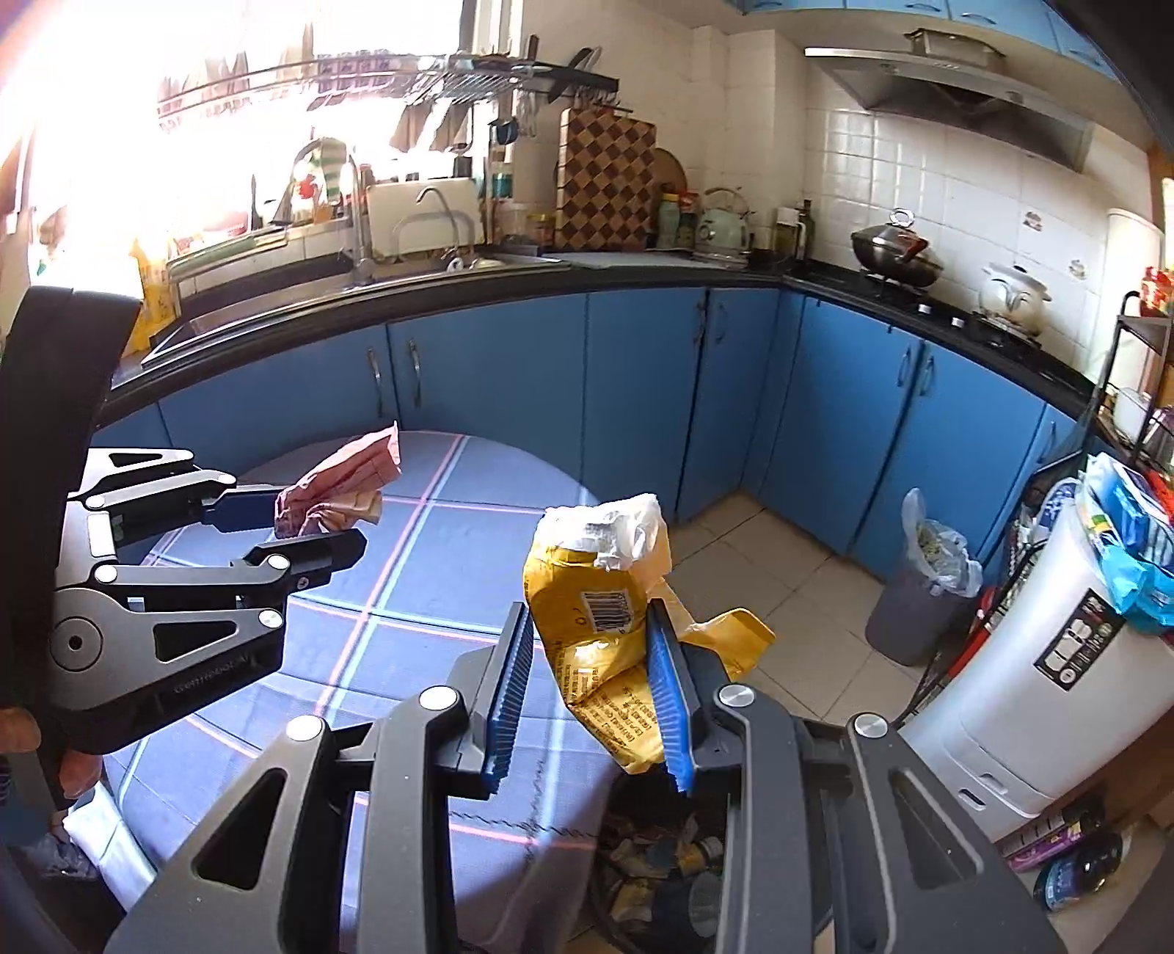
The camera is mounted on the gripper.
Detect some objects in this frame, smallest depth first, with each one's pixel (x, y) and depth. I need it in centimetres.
1. gray trash can: [913, 612], 87.2 cm
2. checkered wooden cutting board: [605, 198], 107.3 cm
3. kettle: [723, 234], 125.6 cm

